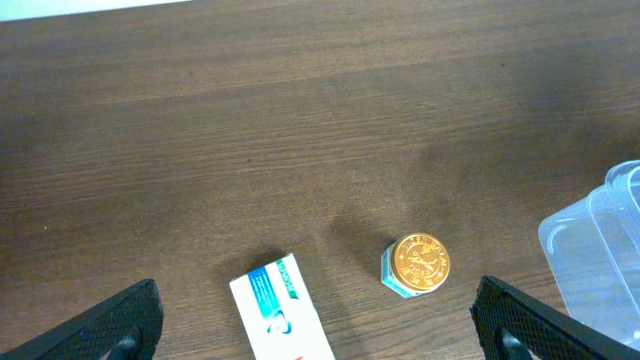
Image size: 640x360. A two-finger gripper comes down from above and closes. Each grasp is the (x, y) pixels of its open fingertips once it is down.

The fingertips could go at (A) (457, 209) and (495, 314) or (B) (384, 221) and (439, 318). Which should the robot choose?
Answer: B

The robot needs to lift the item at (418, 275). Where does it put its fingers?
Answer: [[385, 234], [434, 304]]

